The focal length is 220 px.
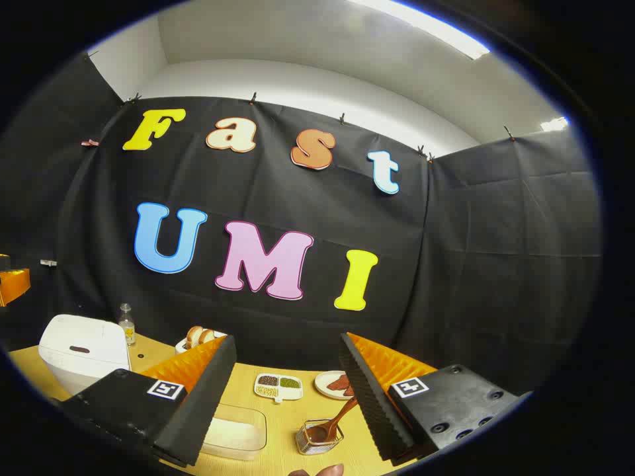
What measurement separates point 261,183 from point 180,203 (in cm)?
36.0

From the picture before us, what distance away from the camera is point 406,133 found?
1.352 m

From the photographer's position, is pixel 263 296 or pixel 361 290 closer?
pixel 263 296

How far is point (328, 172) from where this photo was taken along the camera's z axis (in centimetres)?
97.6

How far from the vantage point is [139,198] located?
0.657m

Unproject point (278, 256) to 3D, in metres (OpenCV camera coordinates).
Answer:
(-0.157, 0.083, 0.838)

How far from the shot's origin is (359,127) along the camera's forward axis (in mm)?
1117

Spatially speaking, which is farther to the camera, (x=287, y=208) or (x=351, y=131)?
(x=351, y=131)

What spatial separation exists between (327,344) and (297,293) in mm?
323

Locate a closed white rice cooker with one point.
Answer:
[84, 352]

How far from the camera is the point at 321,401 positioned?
1.555ft

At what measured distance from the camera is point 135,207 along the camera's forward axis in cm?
64.9

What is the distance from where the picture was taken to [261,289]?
0.803 m

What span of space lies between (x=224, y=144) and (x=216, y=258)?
59.0 centimetres

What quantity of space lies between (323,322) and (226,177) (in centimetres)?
82.8

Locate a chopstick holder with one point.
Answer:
[317,437]

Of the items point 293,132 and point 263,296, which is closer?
point 263,296

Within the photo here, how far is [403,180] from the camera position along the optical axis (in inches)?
44.53

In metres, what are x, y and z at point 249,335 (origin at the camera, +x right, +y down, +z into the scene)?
(-0.267, 0.460, 0.758)
